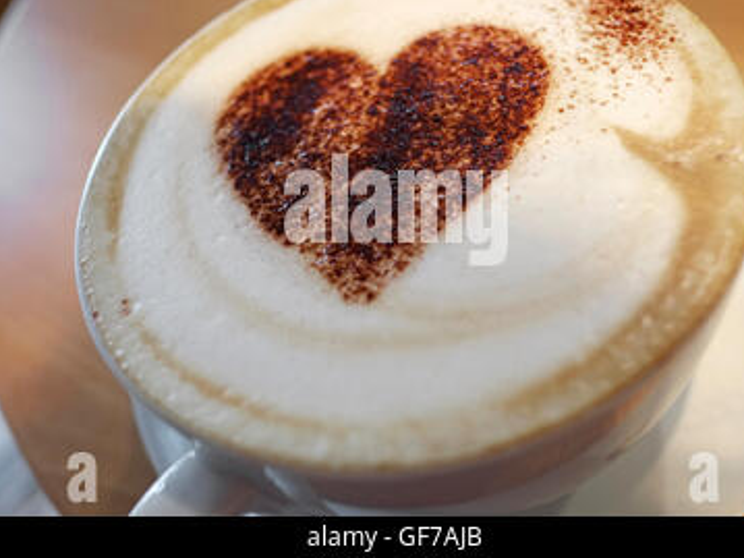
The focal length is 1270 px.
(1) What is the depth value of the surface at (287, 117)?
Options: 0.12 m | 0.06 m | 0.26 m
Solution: 0.26 m
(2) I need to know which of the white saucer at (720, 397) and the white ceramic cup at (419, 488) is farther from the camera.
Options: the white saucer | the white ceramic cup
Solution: the white saucer
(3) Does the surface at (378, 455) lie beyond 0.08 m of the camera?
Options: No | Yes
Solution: Yes
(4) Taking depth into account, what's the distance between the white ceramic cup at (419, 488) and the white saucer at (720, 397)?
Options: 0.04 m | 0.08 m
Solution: 0.08 m
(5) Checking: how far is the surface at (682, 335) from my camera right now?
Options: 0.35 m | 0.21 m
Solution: 0.21 m
